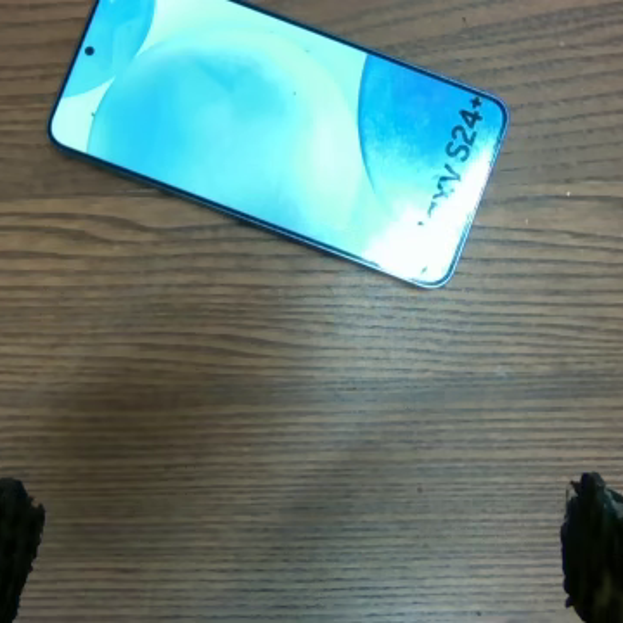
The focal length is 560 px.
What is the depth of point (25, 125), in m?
0.212
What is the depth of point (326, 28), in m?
0.215
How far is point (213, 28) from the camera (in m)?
0.205
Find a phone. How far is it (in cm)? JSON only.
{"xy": [284, 127], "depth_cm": 20.4}
